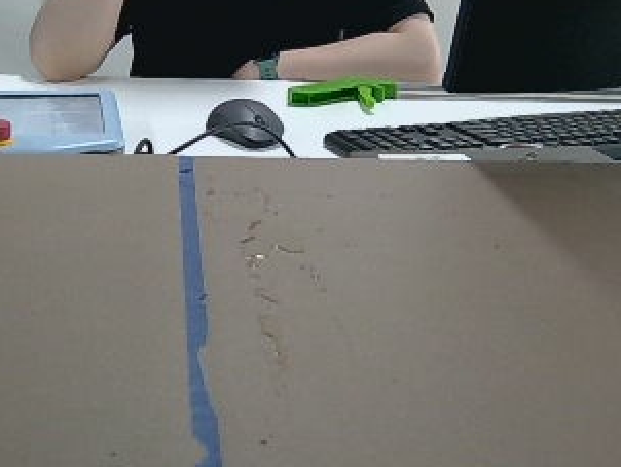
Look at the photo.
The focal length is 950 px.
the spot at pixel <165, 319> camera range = 17.4 inches
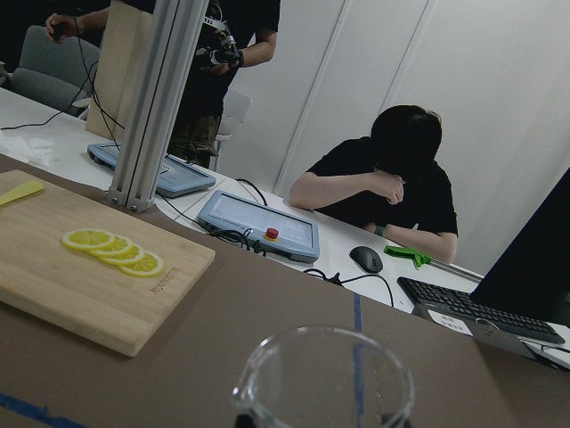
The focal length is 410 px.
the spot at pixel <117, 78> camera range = 48.7 inches
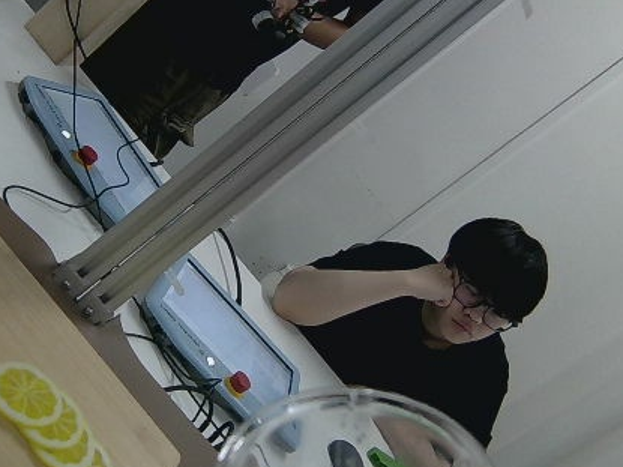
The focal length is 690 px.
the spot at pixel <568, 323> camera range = 103.5 inches
